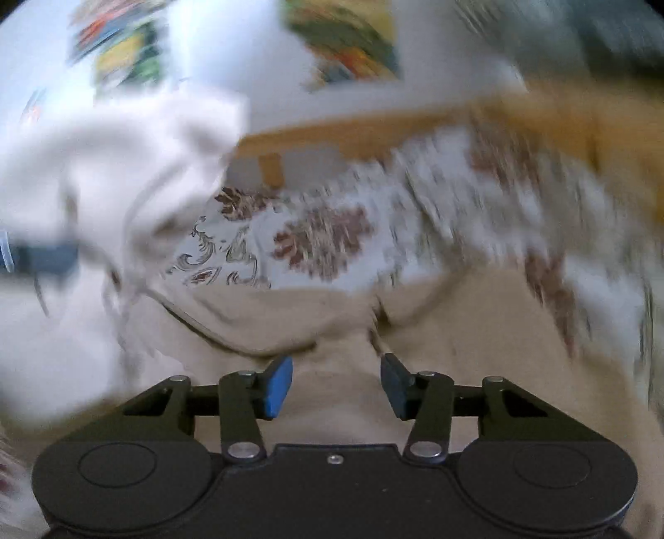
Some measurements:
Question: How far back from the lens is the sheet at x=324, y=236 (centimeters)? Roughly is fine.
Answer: 45 centimeters.

